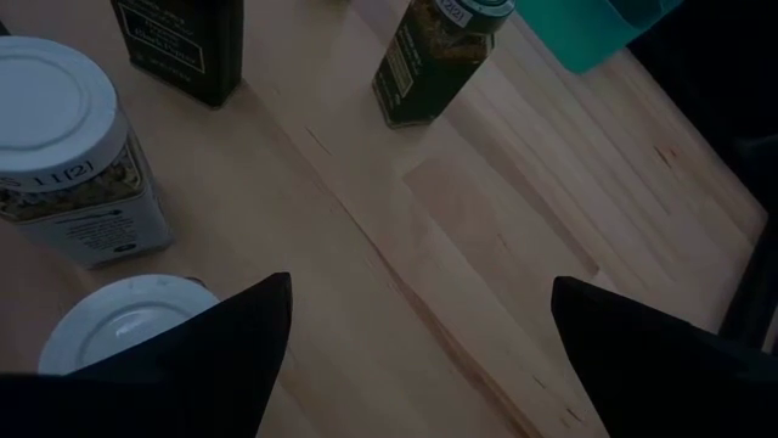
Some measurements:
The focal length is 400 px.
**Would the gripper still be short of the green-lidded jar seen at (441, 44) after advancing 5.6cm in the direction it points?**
Yep

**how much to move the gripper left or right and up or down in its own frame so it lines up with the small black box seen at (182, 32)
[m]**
0.114m left, 0.075m up

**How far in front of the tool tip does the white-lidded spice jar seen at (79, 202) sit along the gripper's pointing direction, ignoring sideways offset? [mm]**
28mm

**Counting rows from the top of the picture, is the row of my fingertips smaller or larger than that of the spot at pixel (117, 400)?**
Smaller

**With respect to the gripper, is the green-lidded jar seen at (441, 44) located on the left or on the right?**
Right

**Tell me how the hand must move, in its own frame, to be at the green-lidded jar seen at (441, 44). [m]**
0.016m right, 0.070m up, 0.138m forward

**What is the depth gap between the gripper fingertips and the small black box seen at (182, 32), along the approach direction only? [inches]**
4.6in

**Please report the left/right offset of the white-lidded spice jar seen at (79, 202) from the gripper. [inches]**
4.5in left

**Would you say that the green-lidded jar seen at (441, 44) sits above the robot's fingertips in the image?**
Yep

